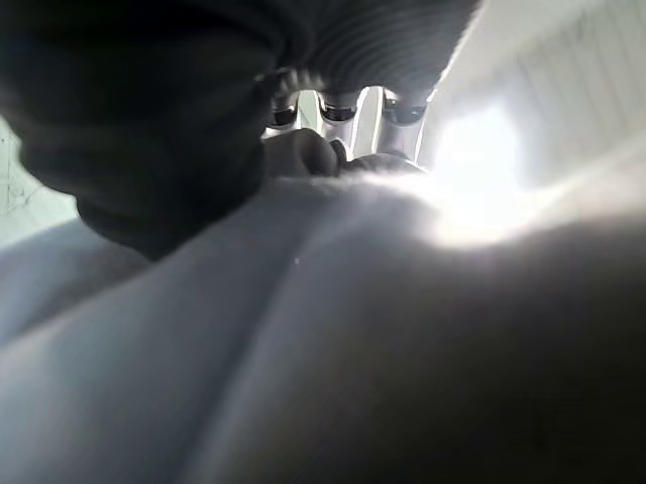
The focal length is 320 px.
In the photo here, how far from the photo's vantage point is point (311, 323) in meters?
0.049

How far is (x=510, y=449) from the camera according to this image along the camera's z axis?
4.1 centimetres

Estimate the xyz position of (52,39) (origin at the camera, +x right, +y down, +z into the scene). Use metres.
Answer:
(-0.030, -0.026, 0.037)

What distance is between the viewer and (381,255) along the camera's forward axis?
55 millimetres

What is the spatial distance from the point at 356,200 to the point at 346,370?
3.1 cm

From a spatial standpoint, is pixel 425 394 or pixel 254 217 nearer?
pixel 425 394

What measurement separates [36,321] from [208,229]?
0.039 meters

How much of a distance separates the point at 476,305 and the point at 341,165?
0.063 metres

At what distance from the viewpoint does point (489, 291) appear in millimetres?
45

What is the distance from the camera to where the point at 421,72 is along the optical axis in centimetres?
9.0

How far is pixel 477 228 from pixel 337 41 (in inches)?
2.33

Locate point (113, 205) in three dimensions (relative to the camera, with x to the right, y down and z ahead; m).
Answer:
(-0.037, -0.010, 0.061)

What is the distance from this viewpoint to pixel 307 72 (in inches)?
3.41

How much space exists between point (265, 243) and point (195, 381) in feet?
0.088

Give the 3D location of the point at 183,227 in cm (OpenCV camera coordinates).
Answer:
(-2.6, -0.6, 6.5)

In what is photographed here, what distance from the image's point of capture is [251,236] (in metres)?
0.062

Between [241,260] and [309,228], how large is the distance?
0.57 inches

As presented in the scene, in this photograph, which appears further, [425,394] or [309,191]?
[309,191]

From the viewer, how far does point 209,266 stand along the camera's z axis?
6.1 cm

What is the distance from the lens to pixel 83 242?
2.67 inches
